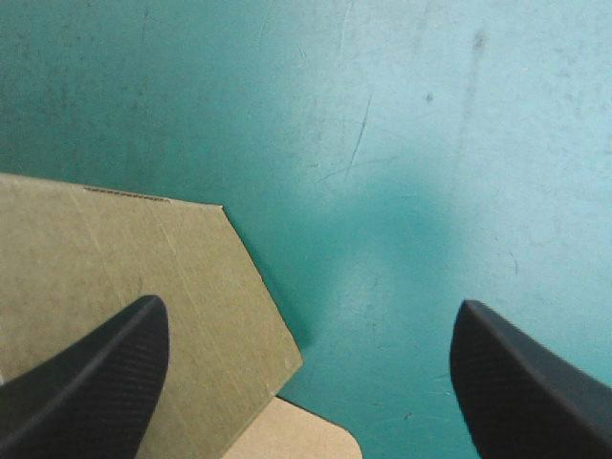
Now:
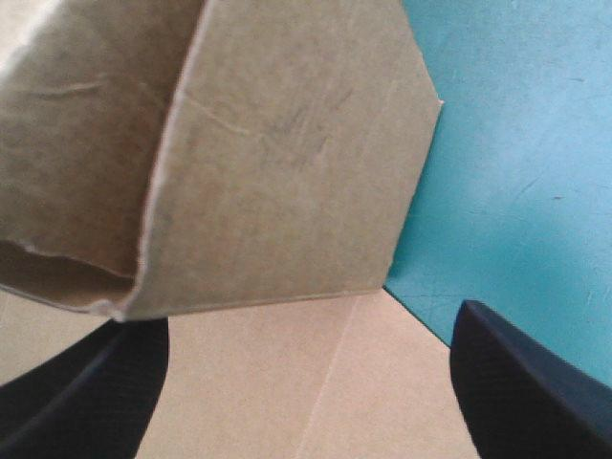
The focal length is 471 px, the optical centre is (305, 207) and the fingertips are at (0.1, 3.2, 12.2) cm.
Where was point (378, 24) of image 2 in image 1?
[118, 224]
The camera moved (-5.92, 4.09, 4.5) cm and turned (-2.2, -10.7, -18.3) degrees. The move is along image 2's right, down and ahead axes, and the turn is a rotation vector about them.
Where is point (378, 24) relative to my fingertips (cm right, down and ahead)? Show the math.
Match in image 1: (118, 224)
Lens distortion: small
Without the rotation = (118, 224) rotated by (2.2, 10.7, 18.3) degrees = (219, 163)
Disparity in x = 219 - 378 = -159 px
Pixels from centre = 219 - 305 = -86 px
Depth = (focal length · move right - pixels from centre · move ahead) / disparity = (471 · (-5.92) - (-86) · 4.5) / (-159) = (-2788.32 - (-387)) / (-159) = -2401.32 / (-159) = 15.1 cm
Right of the camera = (x - centre x) · depth / focal length = (378 - 305) · 15.1 / 471 = 2.3 cm
Down from the camera = (y - centre y) · depth / focal length = (24 - 207) · 15.1 / 471 = -5.9 cm
From the fingertips = (right, down, depth) - fingertips = (2.3, -5.9, 15.1) - (0.1, 3.2, 12.2) = (2.2, -9.1, 2.9) cm
Between the fingers? no
